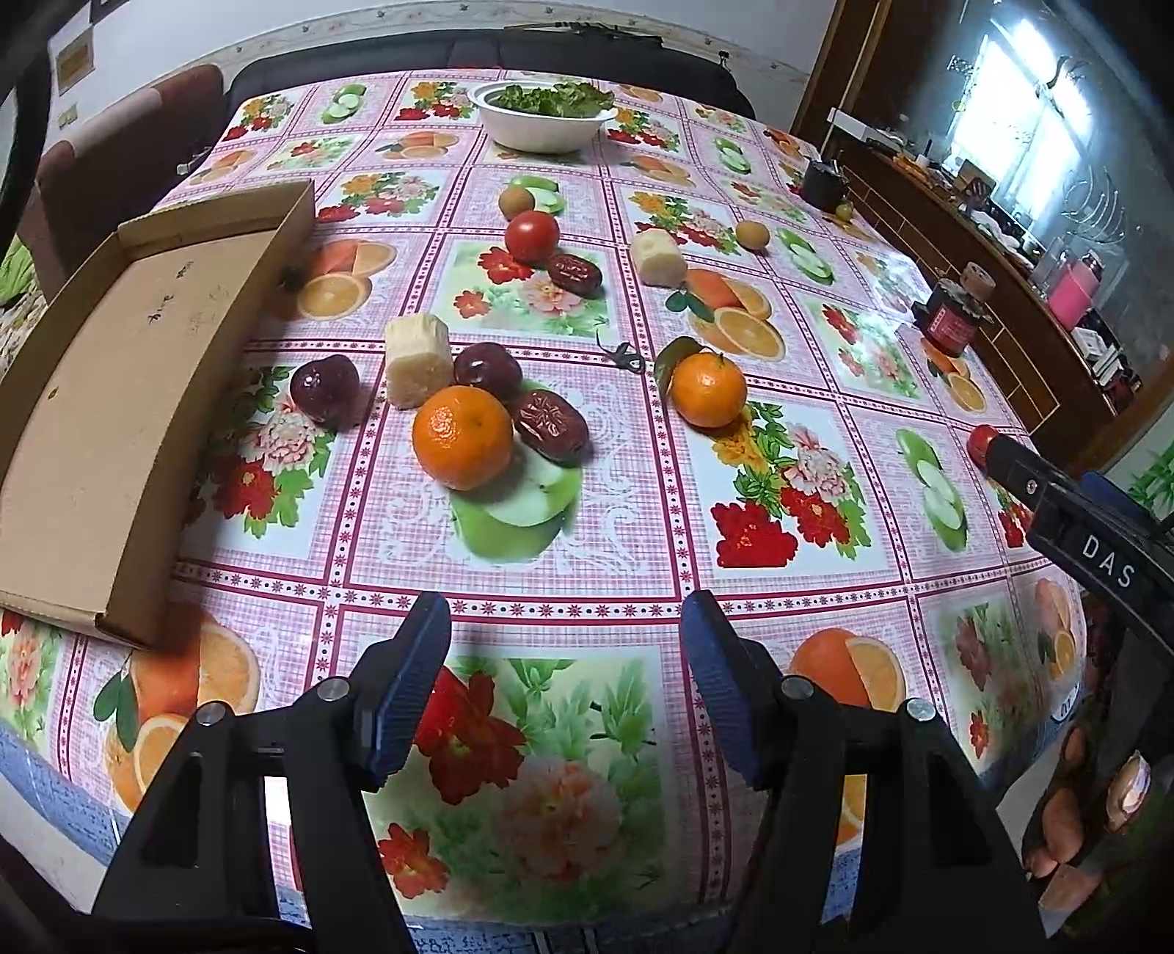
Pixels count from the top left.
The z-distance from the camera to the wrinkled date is 169 mm.
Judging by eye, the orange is 145 mm from the camera.
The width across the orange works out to 36 mm.
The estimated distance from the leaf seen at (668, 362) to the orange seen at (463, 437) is 97 mm.
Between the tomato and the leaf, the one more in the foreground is the leaf.
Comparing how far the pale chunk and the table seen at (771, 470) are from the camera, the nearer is the pale chunk.
